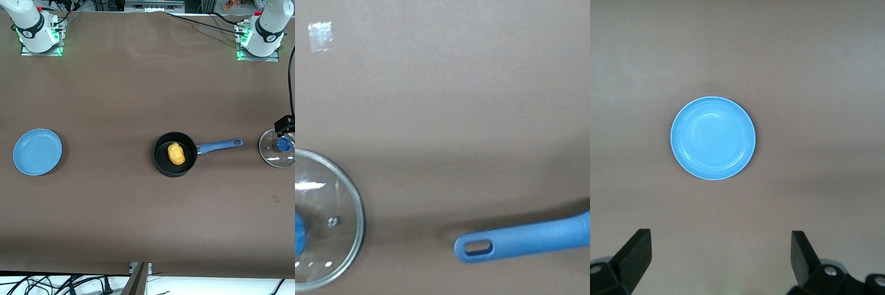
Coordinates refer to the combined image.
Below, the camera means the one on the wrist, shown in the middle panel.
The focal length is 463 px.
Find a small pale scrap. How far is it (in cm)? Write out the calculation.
Position in the image: (321, 36)
Endpoints: (320, 22), (320, 51)
Size in the image = 51 − 22 = 29 px
Actual size ≈ 3.2 cm
Depth = focal length × actual size / size in the image = 463 × 3.2 / 29 = 51.1 cm
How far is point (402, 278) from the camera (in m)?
0.545
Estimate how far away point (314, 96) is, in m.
0.513
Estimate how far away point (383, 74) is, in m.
0.505
